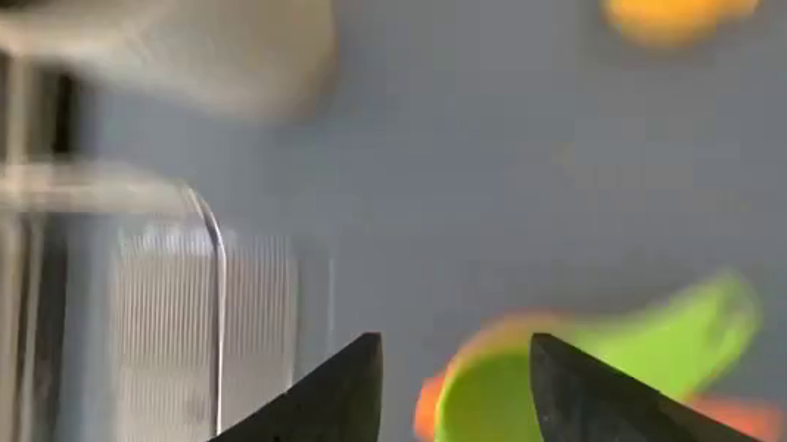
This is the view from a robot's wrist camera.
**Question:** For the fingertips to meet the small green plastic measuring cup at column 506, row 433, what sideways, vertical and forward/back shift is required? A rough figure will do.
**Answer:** Looks like 3cm to the right, 8cm down and 8cm forward.

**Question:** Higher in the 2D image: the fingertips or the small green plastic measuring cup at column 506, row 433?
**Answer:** The fingertips are higher in the 2D image.

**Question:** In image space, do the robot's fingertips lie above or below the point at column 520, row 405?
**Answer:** In the image, the robot's fingertips are above the point at column 520, row 405.

